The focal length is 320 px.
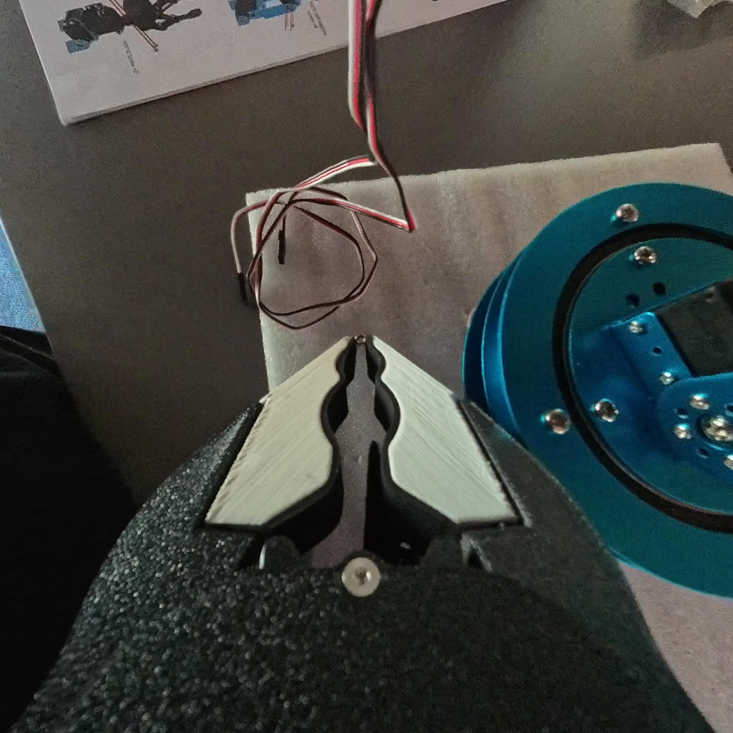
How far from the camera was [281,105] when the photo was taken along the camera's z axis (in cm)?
18.7

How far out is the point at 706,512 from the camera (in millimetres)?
82

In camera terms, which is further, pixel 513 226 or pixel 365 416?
pixel 513 226

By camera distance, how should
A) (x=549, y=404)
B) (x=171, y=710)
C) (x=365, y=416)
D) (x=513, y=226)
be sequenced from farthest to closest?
(x=513, y=226)
(x=365, y=416)
(x=549, y=404)
(x=171, y=710)

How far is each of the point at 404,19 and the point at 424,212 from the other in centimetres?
13.0

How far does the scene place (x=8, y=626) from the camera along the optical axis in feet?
0.291

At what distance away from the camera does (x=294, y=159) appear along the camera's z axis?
0.595 feet

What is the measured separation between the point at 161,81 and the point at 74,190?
0.079 m

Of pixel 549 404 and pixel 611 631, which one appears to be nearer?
pixel 611 631

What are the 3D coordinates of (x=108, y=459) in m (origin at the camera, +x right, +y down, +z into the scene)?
(-0.120, 0.043, 0.147)

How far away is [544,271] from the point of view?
0.313 ft

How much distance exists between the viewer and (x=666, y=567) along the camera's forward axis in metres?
0.079

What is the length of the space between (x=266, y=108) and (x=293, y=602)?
0.767 ft

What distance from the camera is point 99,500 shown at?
0.435 feet

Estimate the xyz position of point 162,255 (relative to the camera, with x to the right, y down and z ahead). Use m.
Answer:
(-0.106, -0.057, 0.167)

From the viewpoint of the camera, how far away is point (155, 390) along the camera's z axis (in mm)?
155

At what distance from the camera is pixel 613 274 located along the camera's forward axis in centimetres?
9.7

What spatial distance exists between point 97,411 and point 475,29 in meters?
0.308

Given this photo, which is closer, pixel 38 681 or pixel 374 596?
pixel 374 596

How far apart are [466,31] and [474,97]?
0.048 meters

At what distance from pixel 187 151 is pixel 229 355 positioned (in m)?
0.118

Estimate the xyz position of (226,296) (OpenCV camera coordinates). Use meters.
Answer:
(-0.072, -0.036, 0.165)

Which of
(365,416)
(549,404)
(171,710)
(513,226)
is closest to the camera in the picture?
(171,710)
